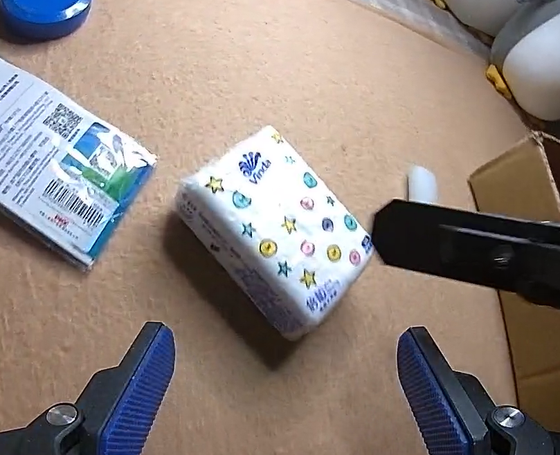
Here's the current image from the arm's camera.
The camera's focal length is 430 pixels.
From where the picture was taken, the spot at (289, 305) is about 157mm away.
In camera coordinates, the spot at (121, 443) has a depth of 75mm.
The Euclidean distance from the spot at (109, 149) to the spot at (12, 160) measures 42mm.
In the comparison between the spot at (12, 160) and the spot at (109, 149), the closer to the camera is the spot at (12, 160).
